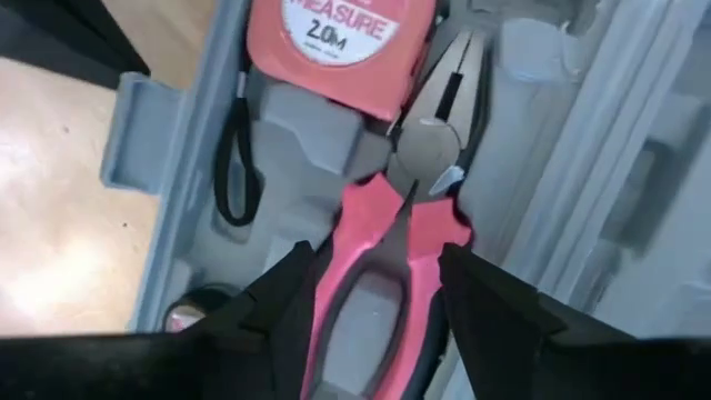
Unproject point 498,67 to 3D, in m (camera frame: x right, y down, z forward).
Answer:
(0.045, -0.041, 0.111)

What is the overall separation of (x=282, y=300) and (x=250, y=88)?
0.094 meters

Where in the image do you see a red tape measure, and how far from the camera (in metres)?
(334, 46), 0.110 metres

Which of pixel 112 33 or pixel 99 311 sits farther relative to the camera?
pixel 99 311

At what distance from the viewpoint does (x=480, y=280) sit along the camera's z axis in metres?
0.080

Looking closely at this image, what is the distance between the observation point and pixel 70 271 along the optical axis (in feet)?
0.587

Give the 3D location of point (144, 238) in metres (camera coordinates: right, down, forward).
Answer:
(-0.097, 0.018, 0.166)

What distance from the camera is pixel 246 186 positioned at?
13.7cm

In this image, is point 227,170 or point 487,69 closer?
point 487,69

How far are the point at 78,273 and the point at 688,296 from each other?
24.7 cm

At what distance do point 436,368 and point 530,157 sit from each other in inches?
3.11

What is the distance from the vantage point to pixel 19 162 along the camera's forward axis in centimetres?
17.9

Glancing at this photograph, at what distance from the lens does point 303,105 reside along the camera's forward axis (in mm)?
122

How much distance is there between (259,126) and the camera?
5.33 inches

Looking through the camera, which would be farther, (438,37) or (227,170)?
(227,170)

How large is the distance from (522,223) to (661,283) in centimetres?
4.4

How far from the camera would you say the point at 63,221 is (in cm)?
17.7

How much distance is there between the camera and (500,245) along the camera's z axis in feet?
0.379
